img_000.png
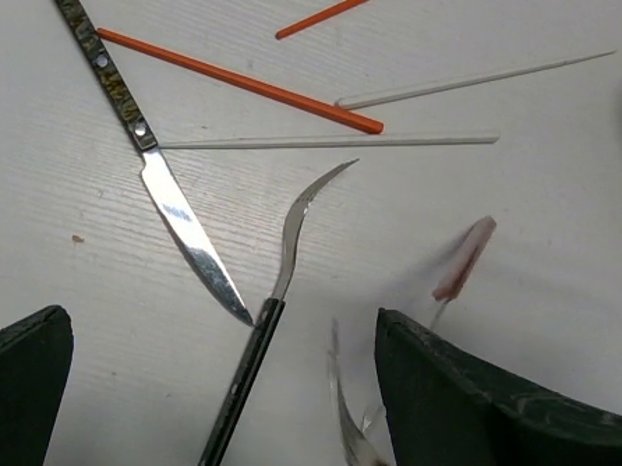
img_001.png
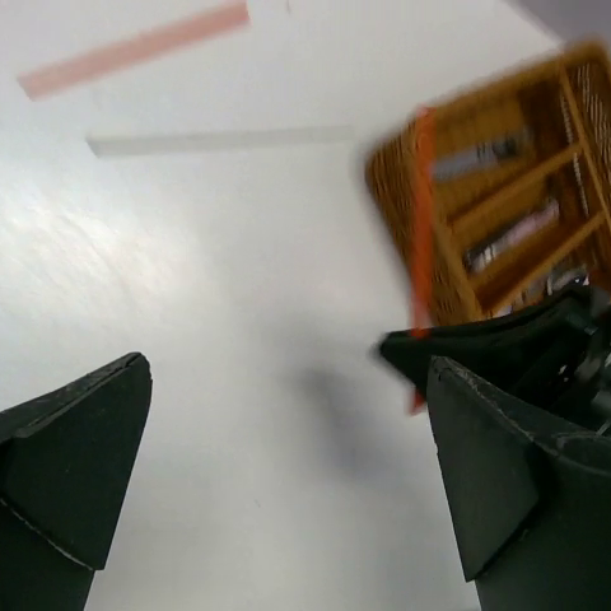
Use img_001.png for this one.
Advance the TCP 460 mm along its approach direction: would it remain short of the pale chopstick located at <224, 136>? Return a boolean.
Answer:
False
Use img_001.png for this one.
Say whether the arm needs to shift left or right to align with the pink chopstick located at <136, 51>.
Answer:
left
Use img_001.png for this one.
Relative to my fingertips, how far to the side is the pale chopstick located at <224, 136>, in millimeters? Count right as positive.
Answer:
-59
